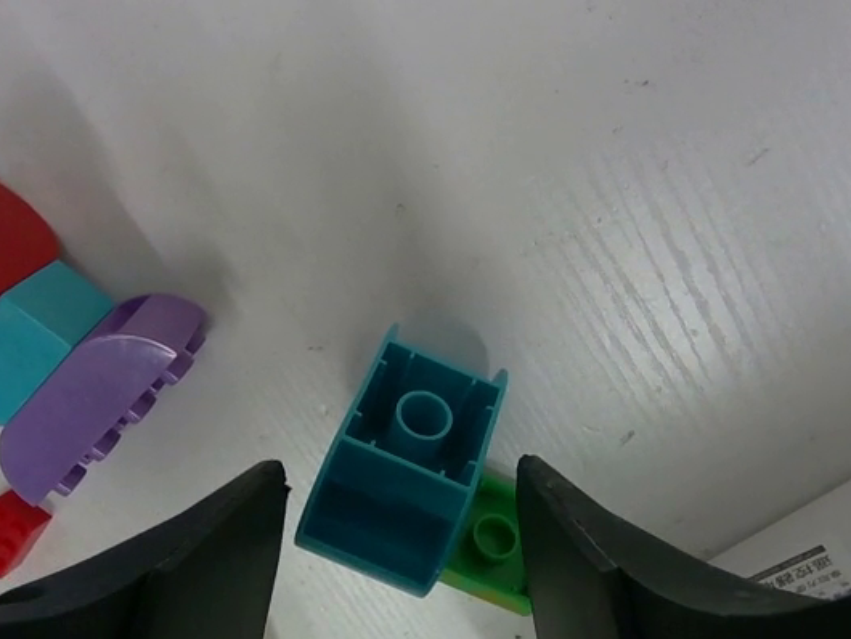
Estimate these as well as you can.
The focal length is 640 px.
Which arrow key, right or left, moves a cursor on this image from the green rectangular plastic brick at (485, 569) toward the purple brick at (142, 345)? left
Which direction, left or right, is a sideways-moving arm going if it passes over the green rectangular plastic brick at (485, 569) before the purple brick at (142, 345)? left
